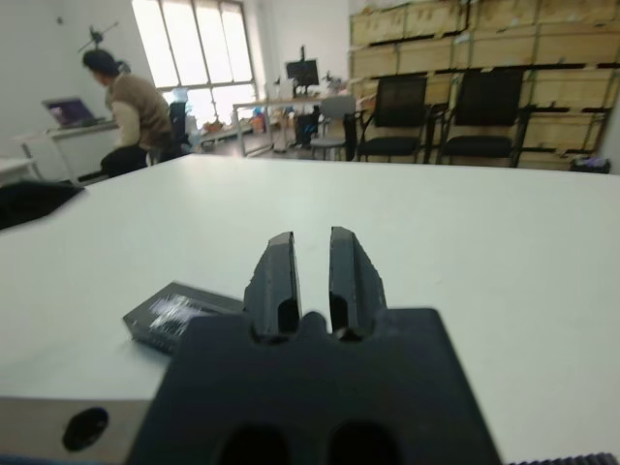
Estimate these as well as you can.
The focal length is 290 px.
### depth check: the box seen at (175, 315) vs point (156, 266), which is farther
Point (156, 266).

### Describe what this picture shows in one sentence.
A dark two-fingered gripper points across a white table with a small dark box-like object on it, in a room with a person, chairs, desks and wooden crates in the background.

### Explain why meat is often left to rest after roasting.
Resting lets the juices settle back through the meat, so less is lost when it is carved.

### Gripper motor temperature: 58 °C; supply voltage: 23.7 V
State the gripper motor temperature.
58 °C

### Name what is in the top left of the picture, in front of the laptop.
It is a person with dark hair who is sitting down and facing away from the camera.

